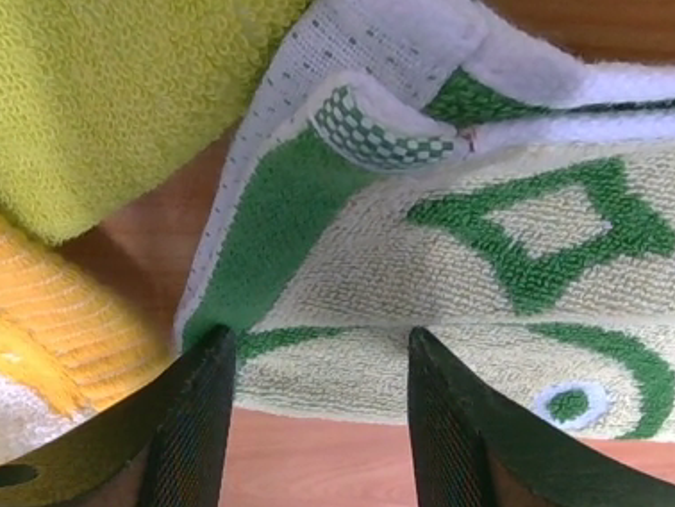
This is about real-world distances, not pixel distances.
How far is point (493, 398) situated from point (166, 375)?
0.051m

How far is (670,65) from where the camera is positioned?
9.0cm

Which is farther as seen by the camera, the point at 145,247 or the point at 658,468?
the point at 658,468

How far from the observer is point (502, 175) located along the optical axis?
4.21 inches

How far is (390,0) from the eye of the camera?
0.072 m

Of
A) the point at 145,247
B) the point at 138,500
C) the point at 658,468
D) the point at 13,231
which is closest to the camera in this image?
the point at 138,500

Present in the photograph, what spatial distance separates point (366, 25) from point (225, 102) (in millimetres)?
24

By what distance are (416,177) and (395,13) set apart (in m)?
0.037

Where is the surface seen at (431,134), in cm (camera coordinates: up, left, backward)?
(1.4, -1.1, -8.1)

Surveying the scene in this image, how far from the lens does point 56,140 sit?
3.72 inches

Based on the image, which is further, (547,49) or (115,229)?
(115,229)

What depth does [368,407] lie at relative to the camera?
0.171 meters

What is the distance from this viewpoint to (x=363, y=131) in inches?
3.10

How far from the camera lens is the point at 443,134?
0.082 m

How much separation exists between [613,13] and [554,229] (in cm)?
3.6

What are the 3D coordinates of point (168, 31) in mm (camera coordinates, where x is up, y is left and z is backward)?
(26, 20, -82)

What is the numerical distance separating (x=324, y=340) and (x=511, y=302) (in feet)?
0.137

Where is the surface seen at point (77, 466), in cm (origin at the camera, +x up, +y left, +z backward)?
(-2.3, 2.8, -7.5)

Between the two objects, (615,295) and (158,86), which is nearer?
(158,86)

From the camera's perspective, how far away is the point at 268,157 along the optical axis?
3.53 inches

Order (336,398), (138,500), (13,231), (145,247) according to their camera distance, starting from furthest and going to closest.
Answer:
(336,398)
(145,247)
(13,231)
(138,500)

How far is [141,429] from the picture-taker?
0.088m

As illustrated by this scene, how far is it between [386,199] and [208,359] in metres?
0.042
